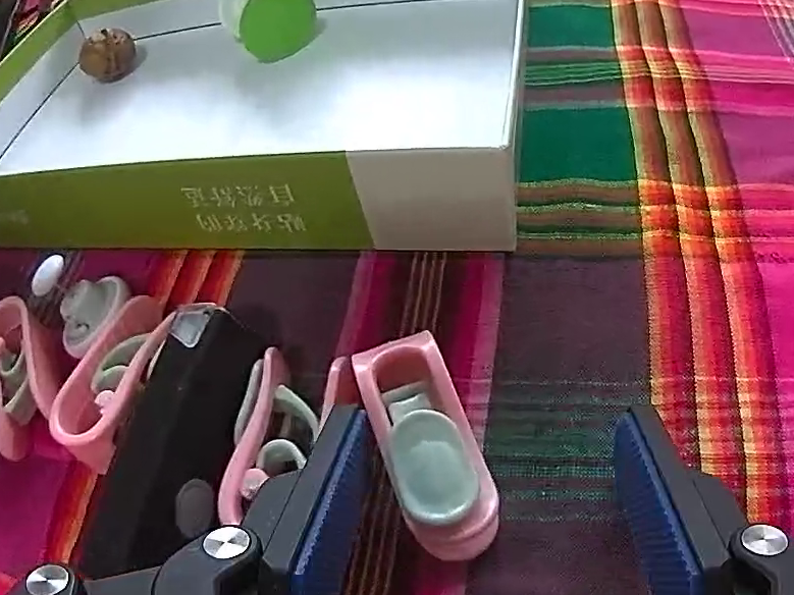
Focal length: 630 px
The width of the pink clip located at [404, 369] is 1.8 centimetres.
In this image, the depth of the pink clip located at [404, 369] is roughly 13.2 centimetres.
